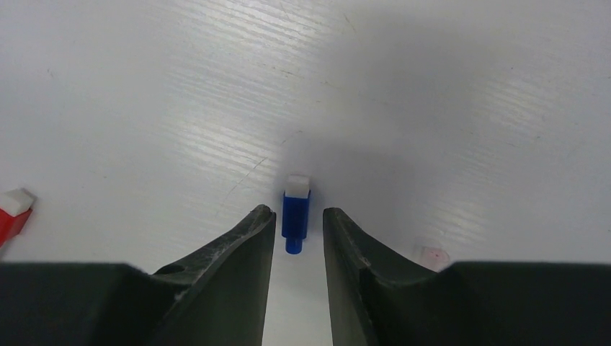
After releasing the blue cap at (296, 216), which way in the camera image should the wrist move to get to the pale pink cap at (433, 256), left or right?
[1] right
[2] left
1
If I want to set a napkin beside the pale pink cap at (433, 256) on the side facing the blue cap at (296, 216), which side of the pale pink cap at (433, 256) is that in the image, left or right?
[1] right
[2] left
2
